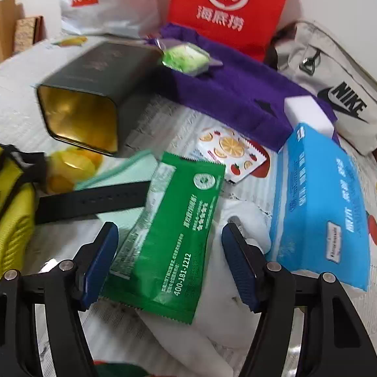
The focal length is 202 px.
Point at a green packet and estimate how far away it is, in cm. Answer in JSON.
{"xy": [173, 233], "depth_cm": 11.7}
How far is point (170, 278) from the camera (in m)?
0.10
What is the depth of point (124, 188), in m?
0.14
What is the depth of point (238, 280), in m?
0.08
